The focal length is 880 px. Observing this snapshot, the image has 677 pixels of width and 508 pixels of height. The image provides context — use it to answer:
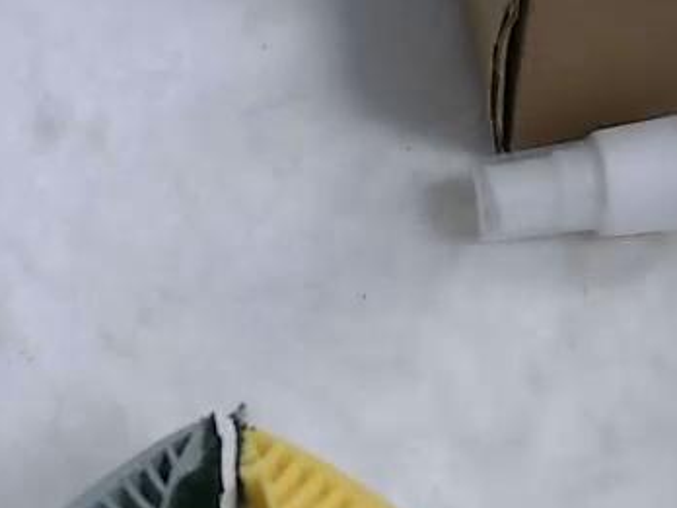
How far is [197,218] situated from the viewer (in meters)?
0.19

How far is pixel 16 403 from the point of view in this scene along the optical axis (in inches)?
7.05

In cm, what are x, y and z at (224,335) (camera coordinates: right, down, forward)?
(-2.4, 1.7, 18.0)

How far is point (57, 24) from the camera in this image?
0.734ft

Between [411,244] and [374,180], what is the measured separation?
0.70 inches

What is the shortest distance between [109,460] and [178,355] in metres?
0.03

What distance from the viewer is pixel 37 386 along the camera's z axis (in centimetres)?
18.0

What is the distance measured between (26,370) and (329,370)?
65 mm

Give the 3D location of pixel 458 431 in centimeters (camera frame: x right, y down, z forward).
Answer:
(2.2, 3.3, 16.7)

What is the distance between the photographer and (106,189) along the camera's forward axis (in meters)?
0.20

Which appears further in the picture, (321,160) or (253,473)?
(321,160)

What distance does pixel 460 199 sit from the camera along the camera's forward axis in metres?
0.19

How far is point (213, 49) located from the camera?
0.702 feet

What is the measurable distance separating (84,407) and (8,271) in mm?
39

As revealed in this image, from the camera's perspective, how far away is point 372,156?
0.640 feet

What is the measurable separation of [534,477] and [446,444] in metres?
0.02

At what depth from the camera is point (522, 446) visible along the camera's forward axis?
164mm

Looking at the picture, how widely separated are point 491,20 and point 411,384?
0.07 m

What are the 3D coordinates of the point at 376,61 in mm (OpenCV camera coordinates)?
(9, -45, 206)

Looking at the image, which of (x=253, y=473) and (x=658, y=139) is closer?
(x=253, y=473)
